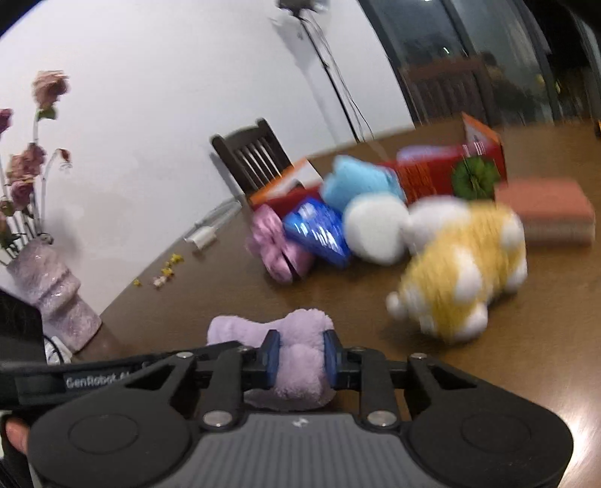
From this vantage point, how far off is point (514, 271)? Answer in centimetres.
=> 14.1 centimetres
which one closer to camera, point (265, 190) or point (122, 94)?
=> point (265, 190)
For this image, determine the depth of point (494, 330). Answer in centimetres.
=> 14.3 centimetres
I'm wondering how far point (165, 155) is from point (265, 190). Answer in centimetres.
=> 57.1 centimetres
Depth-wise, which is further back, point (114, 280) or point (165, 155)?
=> point (165, 155)
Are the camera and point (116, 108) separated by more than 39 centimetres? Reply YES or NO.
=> YES
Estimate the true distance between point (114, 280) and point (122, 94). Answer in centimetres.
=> 58.1 centimetres
